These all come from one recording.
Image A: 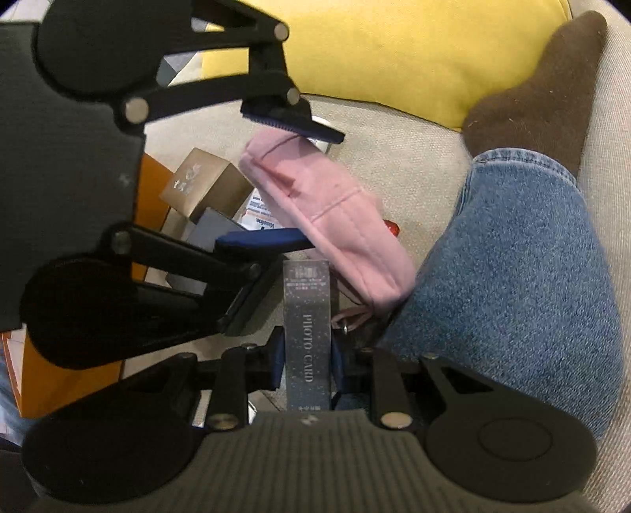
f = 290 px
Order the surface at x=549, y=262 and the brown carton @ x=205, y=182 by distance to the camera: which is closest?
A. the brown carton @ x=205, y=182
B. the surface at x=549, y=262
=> B
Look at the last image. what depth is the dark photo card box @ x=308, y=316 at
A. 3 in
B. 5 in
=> B
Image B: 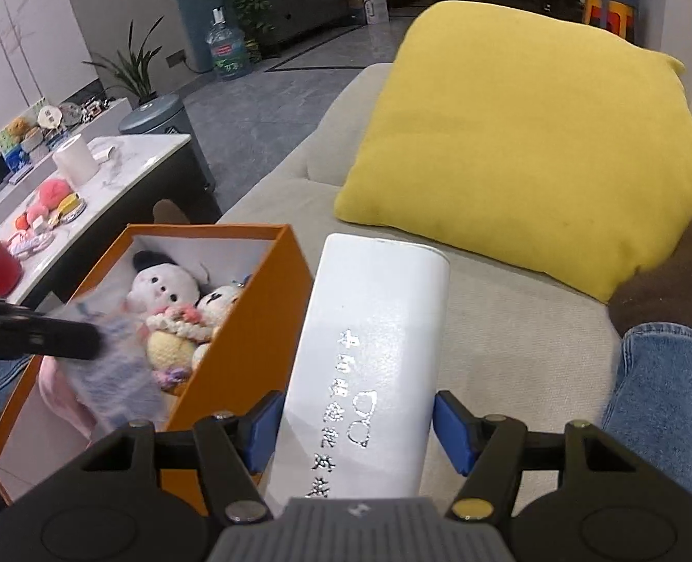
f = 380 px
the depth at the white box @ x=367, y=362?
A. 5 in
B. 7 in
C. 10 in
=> A
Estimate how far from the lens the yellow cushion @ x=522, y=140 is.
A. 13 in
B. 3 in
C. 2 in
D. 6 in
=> A
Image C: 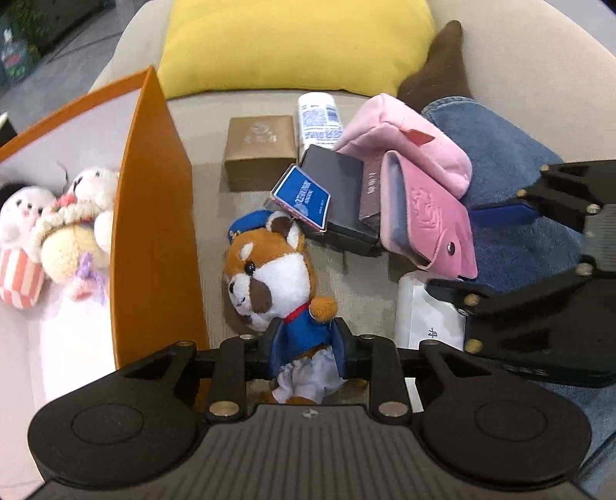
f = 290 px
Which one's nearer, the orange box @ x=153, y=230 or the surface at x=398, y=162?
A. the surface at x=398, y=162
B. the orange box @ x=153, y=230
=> B
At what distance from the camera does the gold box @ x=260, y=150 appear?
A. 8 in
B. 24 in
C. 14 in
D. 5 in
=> A
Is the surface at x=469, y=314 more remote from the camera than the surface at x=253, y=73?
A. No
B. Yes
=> A
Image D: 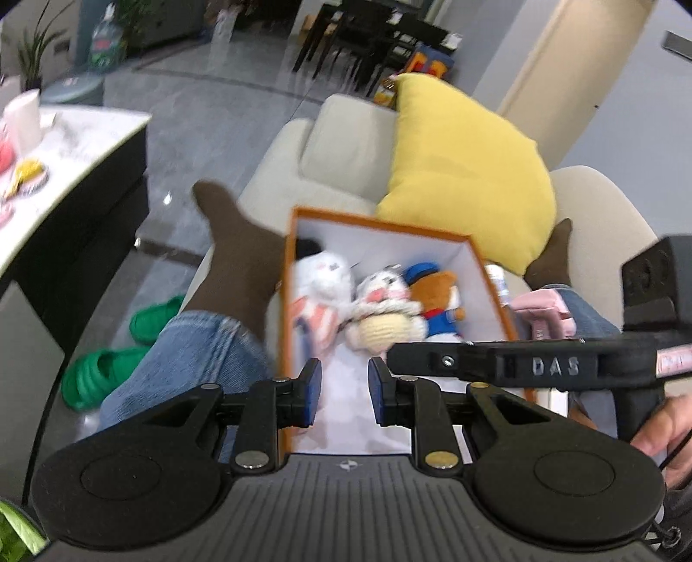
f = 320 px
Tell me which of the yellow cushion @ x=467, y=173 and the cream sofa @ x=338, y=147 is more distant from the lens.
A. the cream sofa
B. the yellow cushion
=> A
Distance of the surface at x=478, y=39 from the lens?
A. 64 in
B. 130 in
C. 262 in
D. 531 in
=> A
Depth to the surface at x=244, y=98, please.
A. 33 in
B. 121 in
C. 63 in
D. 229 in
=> C
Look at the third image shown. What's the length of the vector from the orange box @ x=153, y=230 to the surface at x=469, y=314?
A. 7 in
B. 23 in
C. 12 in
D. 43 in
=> A
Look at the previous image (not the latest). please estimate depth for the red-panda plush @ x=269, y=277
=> 6 in
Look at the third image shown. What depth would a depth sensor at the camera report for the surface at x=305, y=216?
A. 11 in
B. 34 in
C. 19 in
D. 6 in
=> D
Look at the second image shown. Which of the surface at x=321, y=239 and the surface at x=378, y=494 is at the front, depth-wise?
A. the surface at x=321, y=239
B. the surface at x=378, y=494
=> B
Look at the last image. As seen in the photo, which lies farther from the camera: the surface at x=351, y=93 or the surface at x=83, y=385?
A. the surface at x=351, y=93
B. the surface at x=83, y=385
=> A
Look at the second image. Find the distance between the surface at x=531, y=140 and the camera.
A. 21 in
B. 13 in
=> B
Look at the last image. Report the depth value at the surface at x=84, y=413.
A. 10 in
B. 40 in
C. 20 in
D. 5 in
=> C
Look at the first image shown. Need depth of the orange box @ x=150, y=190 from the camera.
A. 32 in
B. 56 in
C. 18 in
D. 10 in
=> D
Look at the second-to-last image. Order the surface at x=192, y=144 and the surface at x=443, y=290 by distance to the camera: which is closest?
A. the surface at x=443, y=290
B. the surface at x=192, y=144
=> A
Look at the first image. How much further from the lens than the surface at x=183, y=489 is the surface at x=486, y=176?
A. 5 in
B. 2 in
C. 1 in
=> A
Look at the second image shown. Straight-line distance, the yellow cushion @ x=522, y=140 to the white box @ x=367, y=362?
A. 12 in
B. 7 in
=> A
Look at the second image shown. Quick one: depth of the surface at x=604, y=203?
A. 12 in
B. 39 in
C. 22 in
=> A
